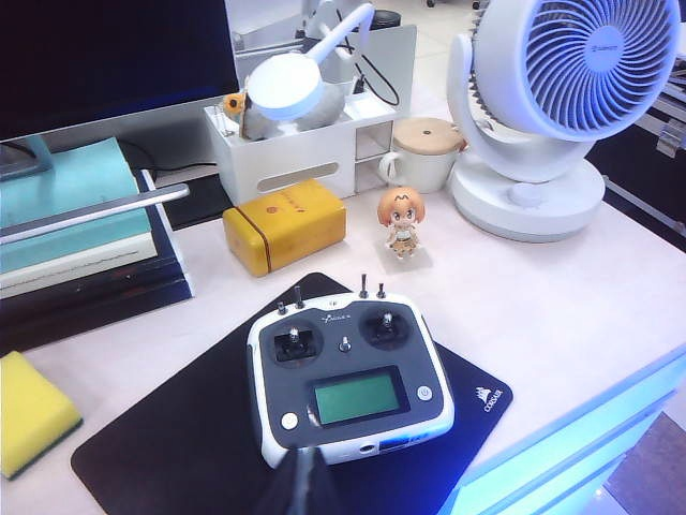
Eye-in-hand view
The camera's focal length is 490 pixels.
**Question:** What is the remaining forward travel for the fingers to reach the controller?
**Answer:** ~25.8 centimeters

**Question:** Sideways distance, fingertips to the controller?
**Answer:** right: 0.4 centimeters

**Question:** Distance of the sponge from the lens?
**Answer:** ~42.4 centimeters

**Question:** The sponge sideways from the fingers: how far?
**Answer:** left: 26.5 centimeters

